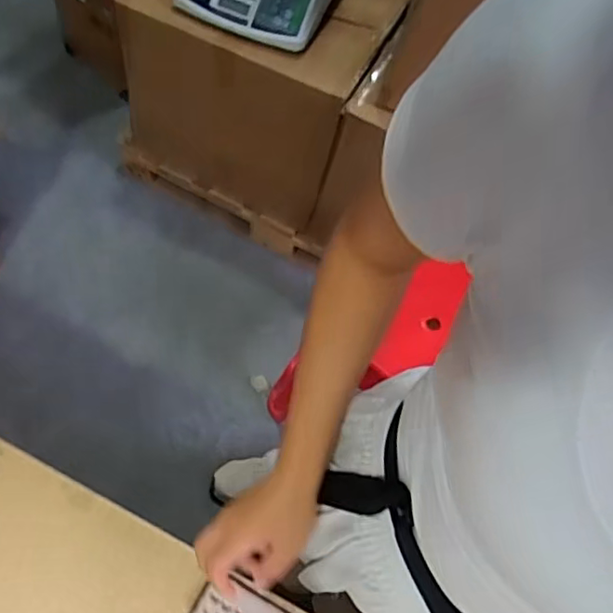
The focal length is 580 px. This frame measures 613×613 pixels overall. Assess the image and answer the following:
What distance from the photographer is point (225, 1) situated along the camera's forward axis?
1148 millimetres

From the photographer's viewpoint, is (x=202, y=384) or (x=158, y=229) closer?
(x=202, y=384)

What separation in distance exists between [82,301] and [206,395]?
0.407 meters

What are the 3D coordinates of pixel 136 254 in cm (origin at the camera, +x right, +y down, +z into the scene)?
(-46.8, -13.7, 152.8)

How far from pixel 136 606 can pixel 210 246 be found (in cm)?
111.8

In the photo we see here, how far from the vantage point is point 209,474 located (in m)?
1.334

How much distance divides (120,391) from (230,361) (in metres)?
0.288

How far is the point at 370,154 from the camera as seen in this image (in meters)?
1.151

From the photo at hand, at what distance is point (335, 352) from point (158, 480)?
981 millimetres

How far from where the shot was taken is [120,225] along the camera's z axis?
155.0 centimetres

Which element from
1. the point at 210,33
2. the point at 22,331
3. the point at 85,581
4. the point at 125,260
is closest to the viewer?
the point at 85,581

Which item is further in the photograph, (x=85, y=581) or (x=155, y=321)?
(x=155, y=321)

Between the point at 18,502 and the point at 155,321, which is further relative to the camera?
the point at 155,321

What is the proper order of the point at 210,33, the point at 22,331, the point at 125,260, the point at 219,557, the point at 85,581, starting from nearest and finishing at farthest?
the point at 219,557 < the point at 85,581 < the point at 210,33 < the point at 22,331 < the point at 125,260

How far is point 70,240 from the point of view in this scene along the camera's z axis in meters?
1.493

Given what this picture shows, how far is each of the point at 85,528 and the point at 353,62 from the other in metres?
1.006

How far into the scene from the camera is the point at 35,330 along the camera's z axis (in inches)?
53.27

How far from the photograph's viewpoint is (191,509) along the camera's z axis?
4.181 ft

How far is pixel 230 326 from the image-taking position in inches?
58.72

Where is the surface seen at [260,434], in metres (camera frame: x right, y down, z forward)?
(-0.120, 0.323, 1.405)

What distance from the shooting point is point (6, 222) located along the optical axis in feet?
4.754

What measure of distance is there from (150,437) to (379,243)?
3.465 feet

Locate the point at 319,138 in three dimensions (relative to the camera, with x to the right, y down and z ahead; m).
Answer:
(0.012, -0.334, 1.250)
